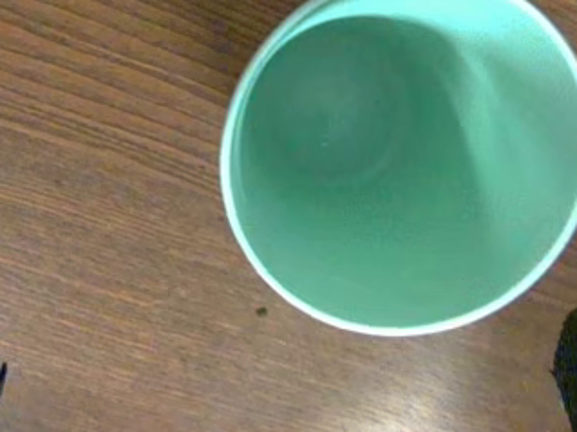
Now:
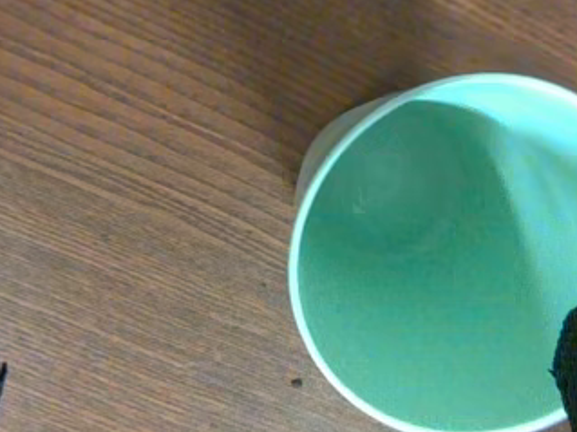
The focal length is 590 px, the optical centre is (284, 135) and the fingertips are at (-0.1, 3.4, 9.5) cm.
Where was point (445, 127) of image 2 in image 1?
[389, 47]
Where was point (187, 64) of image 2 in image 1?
[124, 0]
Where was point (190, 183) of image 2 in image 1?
[138, 122]
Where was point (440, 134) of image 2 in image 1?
[385, 56]
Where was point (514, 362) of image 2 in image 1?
[468, 263]
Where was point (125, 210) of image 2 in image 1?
[75, 154]
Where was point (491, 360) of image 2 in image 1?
[446, 259]
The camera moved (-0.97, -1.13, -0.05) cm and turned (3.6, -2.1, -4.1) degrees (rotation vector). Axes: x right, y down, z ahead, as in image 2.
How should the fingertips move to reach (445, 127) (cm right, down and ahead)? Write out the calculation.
Same point in image 1: (389, 47)
Lens distortion: small
With the camera's turn undone = (389, 47) rotated by (-3.6, 2.1, 4.1) degrees = (415, 93)
Shift in y = 93 - 127 = -34 px
Pixels from centre = 93 - 135 = -42 px
Depth = (focal length × move down - pixels from centre × move ahead) / shift = (590 × (-1.13) - (-42) × (-0.05)) / (-34) = (-666.7 - 2.1) / (-34) = -668.8 / (-34) = 19.7 cm
Right of the camera = (x - centre x) × depth / focal length = (445 - 284) × 19.7 / 590 = 5.4 cm
Down from the camera = (y - centre y) × depth / focal length = (127 - 135) × 19.7 / 590 = -0.3 cm
Offset = (right, down, depth) - fingertips = (5.4, -0.3, 19.7) - (-0.1, 3.4, 9.5) = (5.5, -3.7, 10.2) cm
Between the fingers? no
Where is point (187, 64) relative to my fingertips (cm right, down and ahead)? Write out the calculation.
Same point in image 1: (124, 0)
Lens distortion: small
With the camera's turn undone = (124, 0) rotated by (-3.6, 2.1, 4.1) degrees = (157, 29)
Shift in y = 29 - 64 = -35 px
Pixels from centre = 29 - 135 = -106 px
Depth = (focal length × move down - pixels from centre × move ahead) / shift = (590 × (-1.13) - (-106) × (-0.05)) / (-35) = (-666.7 - 5.3) / (-35) = -672 / (-35) = 19.2 cm
Right of the camera = (x - centre x) × depth / focal length = (187 - 284) × 19.2 / 590 = -3.2 cm
Down from the camera = (y - centre y) × depth / focal length = (64 - 135) × 19.2 / 590 = -2.3 cm
Offset = (right, down, depth) - fingertips = (-3.2, -2.3, 19.2) - (-0.1, 3.4, 9.5) = (-3.1, -5.7, 9.7) cm
Between the fingers? no
